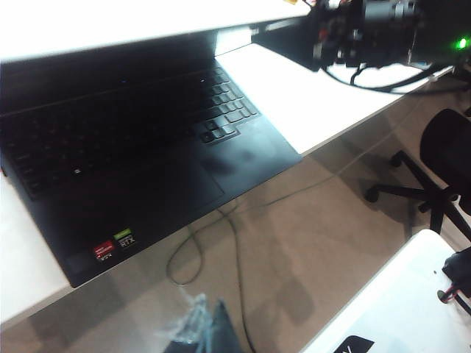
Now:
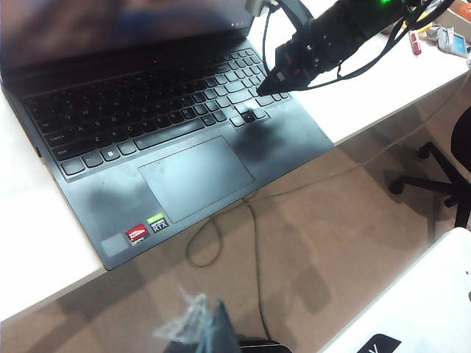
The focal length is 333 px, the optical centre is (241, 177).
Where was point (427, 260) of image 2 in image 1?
[395, 263]
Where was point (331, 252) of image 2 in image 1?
[312, 262]
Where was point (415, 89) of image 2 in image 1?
[378, 100]
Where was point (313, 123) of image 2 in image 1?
[280, 136]
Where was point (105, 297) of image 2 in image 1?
[83, 321]
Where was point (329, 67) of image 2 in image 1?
moved
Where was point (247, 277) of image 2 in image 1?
[229, 292]
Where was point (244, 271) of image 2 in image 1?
[226, 285]
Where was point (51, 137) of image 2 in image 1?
[17, 157]
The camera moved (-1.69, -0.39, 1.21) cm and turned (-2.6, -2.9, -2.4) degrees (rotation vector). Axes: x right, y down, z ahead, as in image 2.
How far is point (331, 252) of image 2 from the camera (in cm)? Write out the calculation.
Match in image 1: (312, 262)
Lens distortion: small
Corrected for the turn = (312, 262) rotated by (2.6, 2.9, 2.4) degrees = (326, 250)
Shift in x = 326 - 331 = -5 px, too small to triangulate
Depth ≈ 133.5 cm
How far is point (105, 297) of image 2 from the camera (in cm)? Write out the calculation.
Match in image 1: (83, 321)
Lens distortion: small
Corrected for the turn = (83, 321) rotated by (2.6, 2.9, 2.4) degrees = (100, 294)
Shift in x = 100 - 105 = -5 px, too small to triangulate
Depth ≈ 97.2 cm
